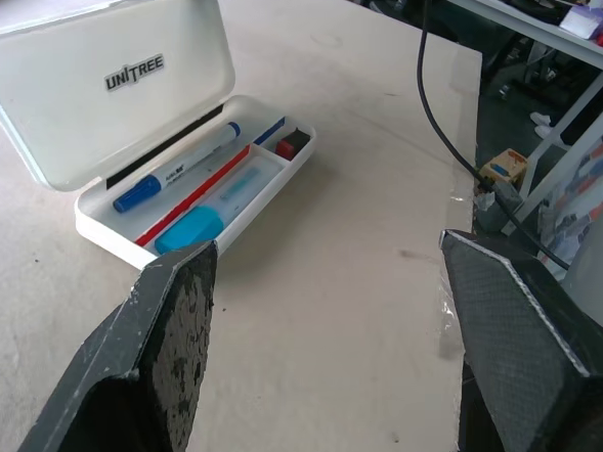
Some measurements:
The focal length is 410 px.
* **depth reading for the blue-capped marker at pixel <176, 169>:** 0.279 meters.
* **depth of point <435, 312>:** 0.259 meters.
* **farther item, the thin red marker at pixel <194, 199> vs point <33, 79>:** The thin red marker at pixel <194, 199>.
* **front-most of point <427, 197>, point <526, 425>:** Point <526, 425>.
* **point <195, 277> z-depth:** 0.084 meters.
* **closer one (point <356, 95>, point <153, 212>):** Point <153, 212>.
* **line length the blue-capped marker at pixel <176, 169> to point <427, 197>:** 0.206 meters.
